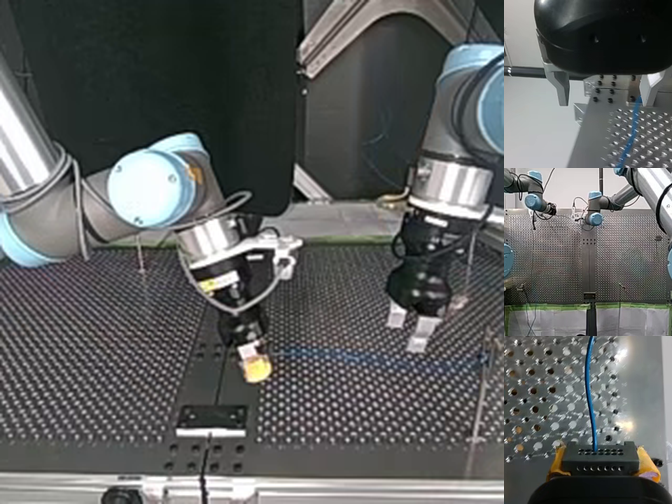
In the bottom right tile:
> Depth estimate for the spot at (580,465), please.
11 centimeters.
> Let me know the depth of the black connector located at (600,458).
11 centimeters.
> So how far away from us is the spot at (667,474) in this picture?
26 centimeters.
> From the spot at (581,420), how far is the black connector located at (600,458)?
13 centimeters.
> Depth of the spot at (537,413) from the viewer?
23 centimeters.
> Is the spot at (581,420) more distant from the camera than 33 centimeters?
No.
